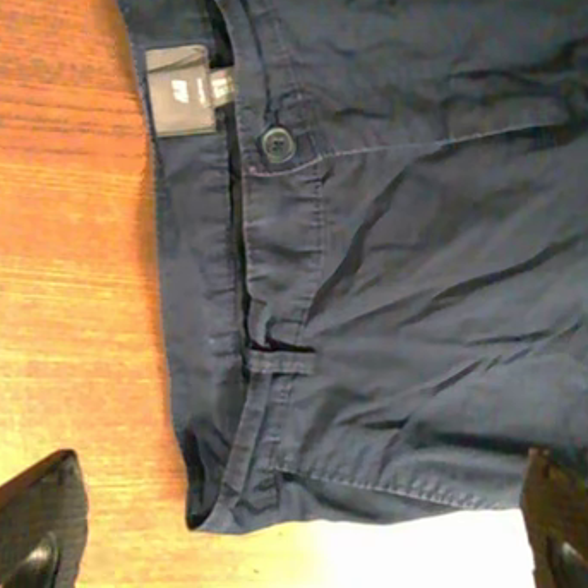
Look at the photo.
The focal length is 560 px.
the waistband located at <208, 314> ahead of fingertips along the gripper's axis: 6.9 inches.
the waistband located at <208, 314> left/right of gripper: Left.
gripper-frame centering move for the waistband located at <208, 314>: Left: 2.0 inches; down: 2.7 inches.
